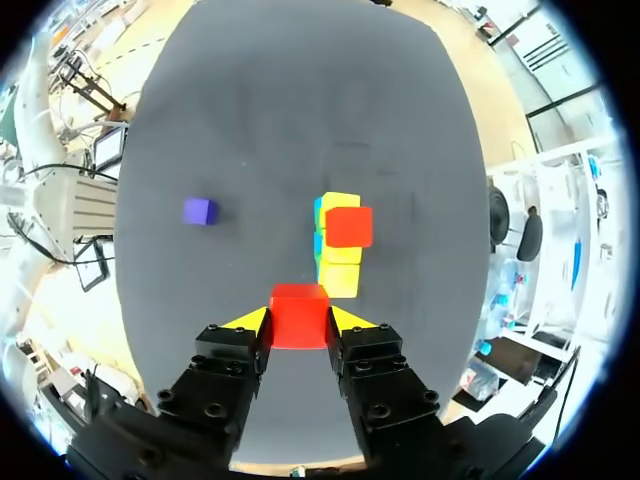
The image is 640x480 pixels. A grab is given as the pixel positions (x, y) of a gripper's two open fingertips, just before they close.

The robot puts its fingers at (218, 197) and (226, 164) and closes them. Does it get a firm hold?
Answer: No

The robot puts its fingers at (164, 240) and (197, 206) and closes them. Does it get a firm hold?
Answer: No

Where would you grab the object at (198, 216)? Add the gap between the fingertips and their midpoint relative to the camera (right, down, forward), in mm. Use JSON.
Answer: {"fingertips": [[199, 230], [209, 195]], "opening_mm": 45, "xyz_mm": [-128, -25, 244]}

